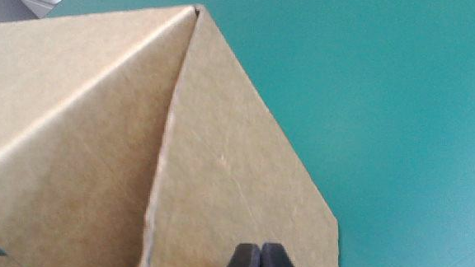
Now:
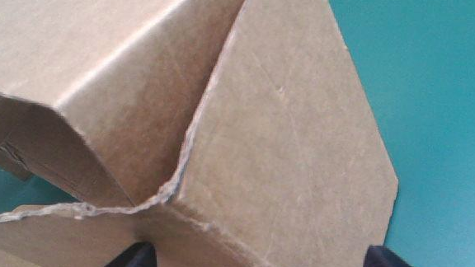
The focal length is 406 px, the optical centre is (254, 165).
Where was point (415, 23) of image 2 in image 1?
[349, 67]
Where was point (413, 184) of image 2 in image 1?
[350, 221]
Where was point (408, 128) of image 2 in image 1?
[345, 167]
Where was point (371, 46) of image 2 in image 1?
[311, 89]
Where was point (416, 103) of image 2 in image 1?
[352, 143]
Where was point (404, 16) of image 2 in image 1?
[339, 60]
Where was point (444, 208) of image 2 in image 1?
[378, 244]
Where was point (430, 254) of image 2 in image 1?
out of view
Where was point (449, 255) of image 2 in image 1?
out of view
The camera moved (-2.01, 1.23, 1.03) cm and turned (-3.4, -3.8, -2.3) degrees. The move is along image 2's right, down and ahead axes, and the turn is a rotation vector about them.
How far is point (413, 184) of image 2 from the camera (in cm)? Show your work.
Match in image 1: (350, 221)
Lens distortion: small
Corrected for the turn = (350, 221) rotated by (3.4, 3.8, 2.3) degrees = (376, 202)
Parallax in x = 376 − 413 = -37 px
Pixels from centre = 376 − 254 = 122 px
Depth = (focal length × move right − pixels from centre × move ahead) ÷ parallax = (406 × (-2.01) − 122 × 1.03) ÷ (-37) = (-816.06 − 125.66) ÷ (-37) = -941.72 ÷ (-37) = 25.5 cm
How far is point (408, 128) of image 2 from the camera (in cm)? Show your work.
Match in image 1: (345, 167)
Lens distortion: small
Corrected for the turn = (345, 167) rotated by (3.4, 3.8, 2.3) degrees = (374, 147)
Parallax in x = 374 − 408 = -34 px
Pixels from centre = 374 − 254 = 120 px
Depth = (focal length × move right − pixels from centre × move ahead) ÷ parallax = (406 × (-2.01) − 120 × 1.03) ÷ (-34) = (-816.06 − 123.6) ÷ (-34) = -939.66 ÷ (-34) = 27.6 cm
